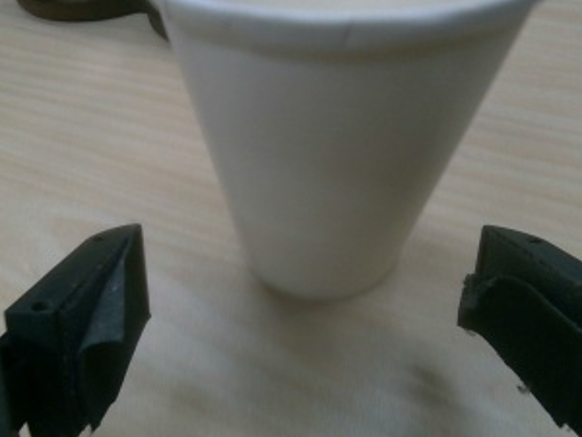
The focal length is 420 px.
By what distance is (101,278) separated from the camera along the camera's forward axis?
7.2cm

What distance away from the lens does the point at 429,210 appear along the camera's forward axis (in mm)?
147

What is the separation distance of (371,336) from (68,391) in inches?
3.19

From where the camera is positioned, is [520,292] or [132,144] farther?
[132,144]

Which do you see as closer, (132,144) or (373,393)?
(373,393)

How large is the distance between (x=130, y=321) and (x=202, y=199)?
0.253ft

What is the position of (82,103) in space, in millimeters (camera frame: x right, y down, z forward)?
(-95, -52, 187)

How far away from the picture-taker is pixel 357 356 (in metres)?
0.116

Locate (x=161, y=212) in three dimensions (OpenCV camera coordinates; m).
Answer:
(-0.046, -0.002, 0.147)

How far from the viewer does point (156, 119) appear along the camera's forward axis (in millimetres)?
179

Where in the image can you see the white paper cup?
[334, 150]

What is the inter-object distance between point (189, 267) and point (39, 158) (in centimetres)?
8.6

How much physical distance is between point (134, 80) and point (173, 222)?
9.2 cm

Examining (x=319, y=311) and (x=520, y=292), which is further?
(x=319, y=311)

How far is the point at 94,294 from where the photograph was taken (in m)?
0.069

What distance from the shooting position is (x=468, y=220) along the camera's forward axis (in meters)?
0.145

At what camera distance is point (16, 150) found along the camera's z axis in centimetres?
16.8

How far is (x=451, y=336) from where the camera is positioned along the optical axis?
0.120 m
